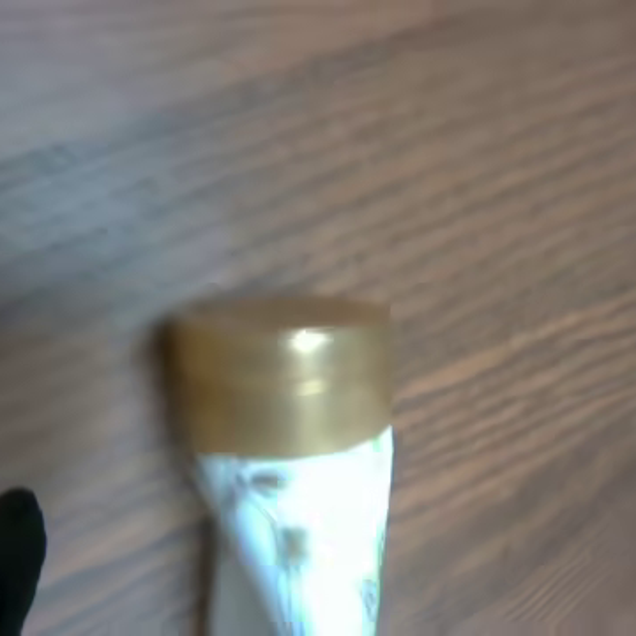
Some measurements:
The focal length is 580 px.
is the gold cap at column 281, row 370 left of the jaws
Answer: Yes.
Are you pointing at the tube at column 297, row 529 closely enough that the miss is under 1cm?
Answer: No.
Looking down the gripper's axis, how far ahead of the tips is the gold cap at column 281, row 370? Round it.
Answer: 3cm.
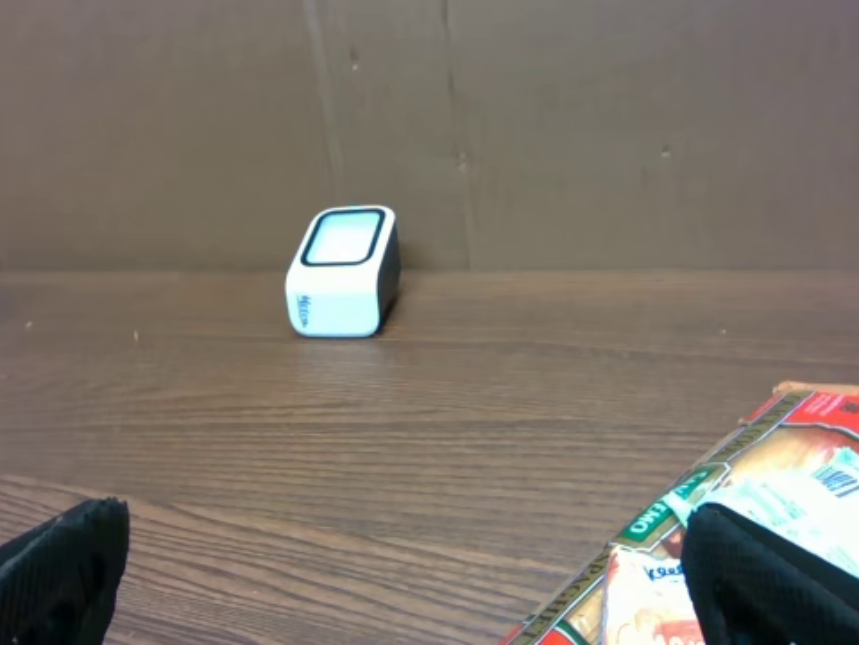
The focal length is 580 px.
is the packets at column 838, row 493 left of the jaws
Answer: No.
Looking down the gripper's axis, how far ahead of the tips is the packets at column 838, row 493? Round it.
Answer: 11cm.
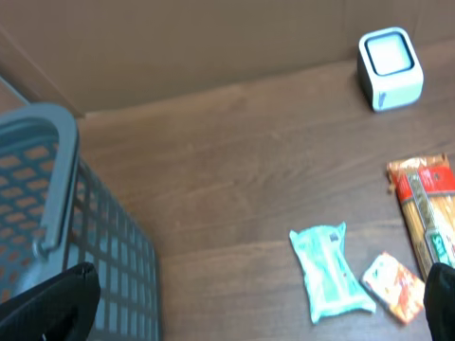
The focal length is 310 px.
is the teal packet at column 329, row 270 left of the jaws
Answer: No.
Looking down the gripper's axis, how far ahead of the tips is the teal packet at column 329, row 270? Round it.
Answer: 24cm.
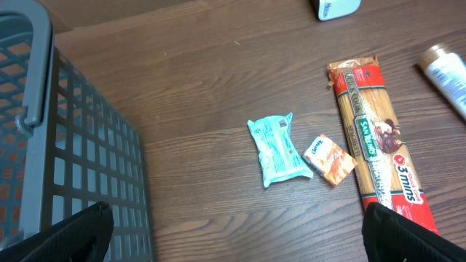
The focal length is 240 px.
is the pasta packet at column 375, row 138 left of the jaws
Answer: No.
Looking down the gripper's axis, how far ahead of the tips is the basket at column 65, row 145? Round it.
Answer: 13cm.
